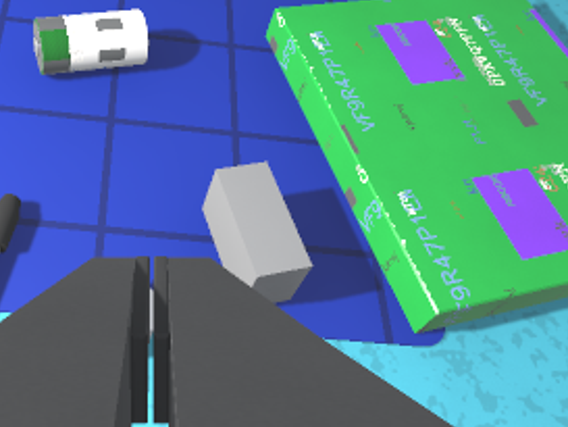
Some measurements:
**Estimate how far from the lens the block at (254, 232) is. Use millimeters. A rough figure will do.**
262 mm

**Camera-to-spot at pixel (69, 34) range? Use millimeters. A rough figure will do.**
295 mm

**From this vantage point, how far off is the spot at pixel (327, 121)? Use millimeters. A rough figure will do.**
323 mm

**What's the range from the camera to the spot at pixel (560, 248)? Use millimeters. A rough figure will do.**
311 mm

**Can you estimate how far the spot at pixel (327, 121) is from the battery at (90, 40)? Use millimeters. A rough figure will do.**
114 mm

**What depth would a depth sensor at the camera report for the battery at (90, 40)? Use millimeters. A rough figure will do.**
299 mm

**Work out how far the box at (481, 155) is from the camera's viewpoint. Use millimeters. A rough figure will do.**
329 mm

